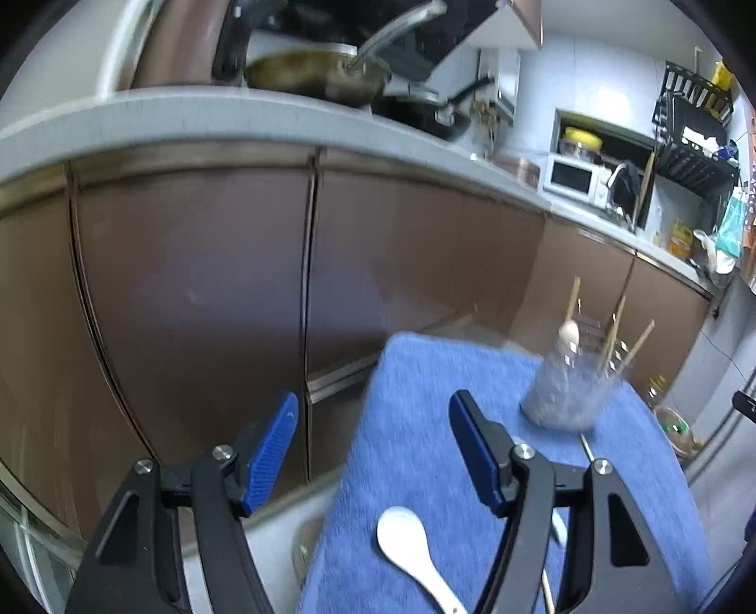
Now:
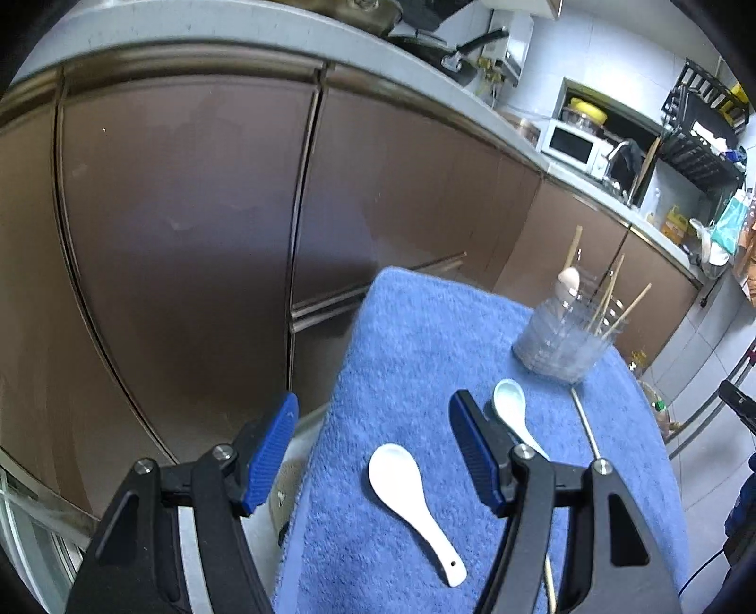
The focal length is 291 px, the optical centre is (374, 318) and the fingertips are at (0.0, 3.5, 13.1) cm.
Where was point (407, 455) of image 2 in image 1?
[414, 517]
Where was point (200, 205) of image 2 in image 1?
[214, 286]
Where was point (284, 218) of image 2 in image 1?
[293, 293]
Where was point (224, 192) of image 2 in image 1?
[236, 275]
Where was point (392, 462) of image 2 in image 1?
[399, 523]
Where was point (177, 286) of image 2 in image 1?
[199, 360]
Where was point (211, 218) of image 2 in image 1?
[225, 298]
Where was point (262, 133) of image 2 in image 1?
[265, 221]
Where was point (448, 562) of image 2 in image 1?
[450, 609]
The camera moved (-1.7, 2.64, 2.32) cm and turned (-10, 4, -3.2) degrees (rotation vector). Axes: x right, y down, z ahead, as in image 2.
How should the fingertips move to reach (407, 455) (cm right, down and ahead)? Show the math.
Same point in image 1: (414, 517)
Lens distortion: too large to triangulate
Depth by eye ≈ 21.9 cm
Right of the camera ≈ 2.7 cm
Down from the camera ≈ 11.3 cm
Offset = (right, down, depth) − fingertips = (2.7, 11.3, 21.9) − (0.0, 3.5, 13.1) = (2.7, 7.8, 8.8) cm
If I closed now, would that point be between the fingertips? no
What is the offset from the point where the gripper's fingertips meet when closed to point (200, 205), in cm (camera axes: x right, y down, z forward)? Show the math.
Same point in image 1: (214, 286)
Lens distortion: too large to triangulate
Depth by eye ≈ 22.4 cm
Right of the camera ≈ -16.5 cm
Down from the camera ≈ -10.7 cm
Offset = (right, down, depth) − fingertips = (-16.5, -10.7, 22.4) − (0.0, 3.5, 13.1) = (-16.5, -14.2, 9.3) cm
If I closed now, would that point be between the fingertips? no
